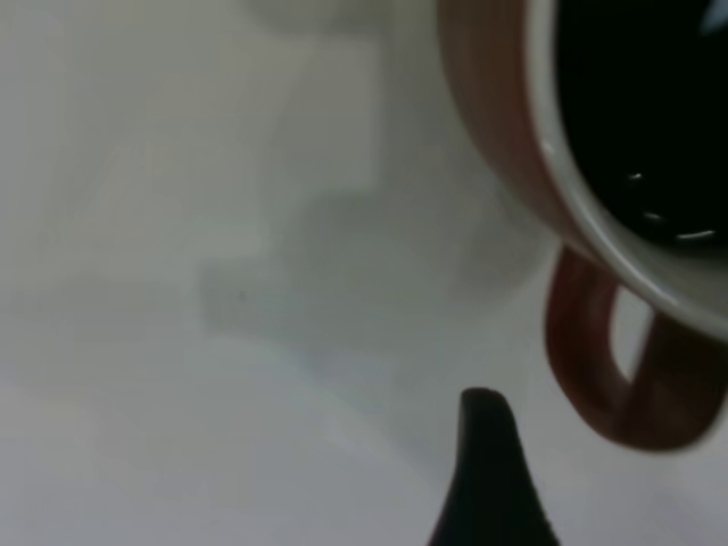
which farther the spot at (168,139) vs the spot at (298,416)	spot at (298,416)
depth reading for the spot at (595,471) (mm)	209
lens-to-spot at (303,278) distance (mm)	191
distance camera to the spot at (311,322) (mm)	196
the spot at (248,471) depth (mm)	217
the spot at (88,228) camera range (mm)	189
est. distance the spot at (248,471) to the spot at (303,278) (mm)	68
point-to-point distance the spot at (168,139)–the spot at (311,322) (mm)	62
